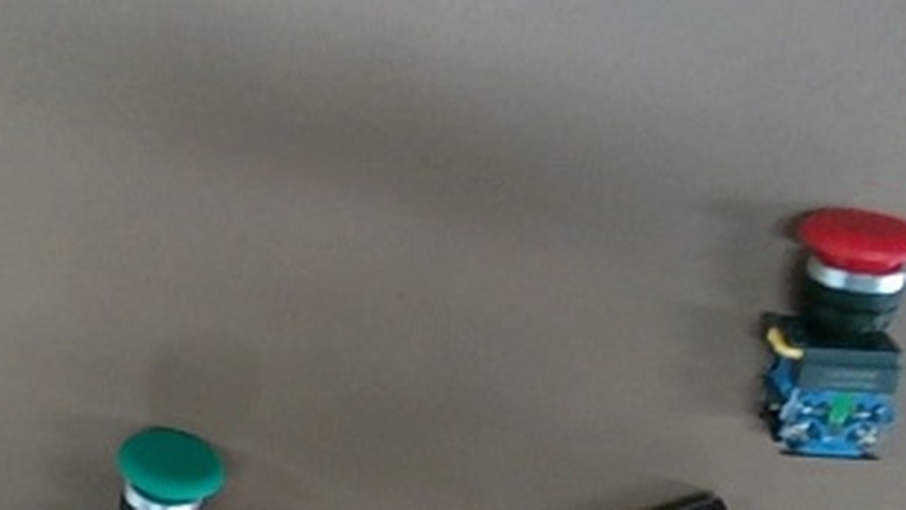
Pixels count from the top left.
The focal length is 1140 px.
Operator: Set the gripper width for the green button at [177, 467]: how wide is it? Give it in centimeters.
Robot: Approx. 3.6 cm
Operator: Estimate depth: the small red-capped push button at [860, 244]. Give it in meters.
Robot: Approx. 0.351 m
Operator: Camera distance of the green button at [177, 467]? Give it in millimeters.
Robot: Approx. 401 mm
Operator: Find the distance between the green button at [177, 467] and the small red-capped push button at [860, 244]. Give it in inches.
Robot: Approx. 9.2 in
